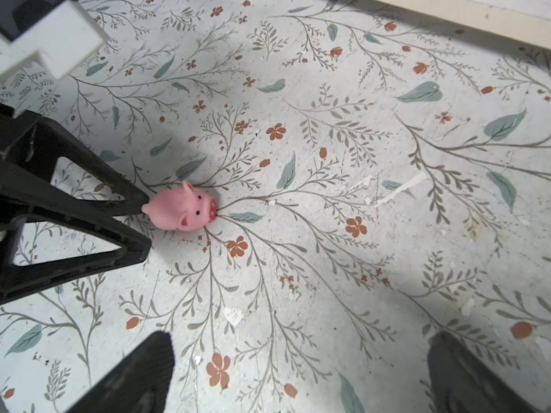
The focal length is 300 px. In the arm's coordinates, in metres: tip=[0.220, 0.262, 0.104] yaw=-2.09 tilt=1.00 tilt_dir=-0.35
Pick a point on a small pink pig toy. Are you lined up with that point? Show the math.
Small pink pig toy: pixel (183, 210)
Spot straight below the gripper: (339, 351)
Error right in the image ≈ -0.104 m
Error up in the image ≈ 0.086 m
Image right, in the arm's axes = (cos(yaw), sin(yaw)) = (cos(-2.09), sin(-2.09)) = (-0.496, -0.868)
Image up, in the arm's axes = (-sin(yaw), cos(yaw)) = (0.868, -0.496)
Move = error right · image right + error up · image up = -0.104 · (-0.496, -0.868) + 0.086 · (0.868, -0.496) = (0.126, 0.048) m
Target = tip + move = (0.220, 0.262) + (0.126, 0.048) = (0.346, 0.310) m
Length of the move = √(0.126² + 0.048²) = 0.135 m
Lined up (within 0.02 m)? 0.135 ≥ 0.02, so no
